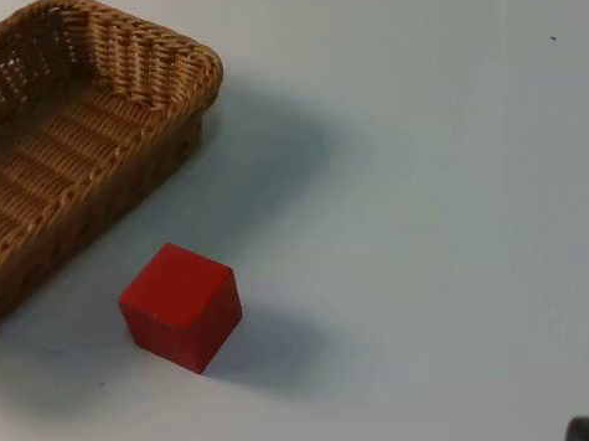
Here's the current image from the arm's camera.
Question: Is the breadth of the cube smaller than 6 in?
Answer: yes

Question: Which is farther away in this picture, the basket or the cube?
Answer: the basket

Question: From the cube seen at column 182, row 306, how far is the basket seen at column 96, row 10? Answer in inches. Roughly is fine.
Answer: around 12 in

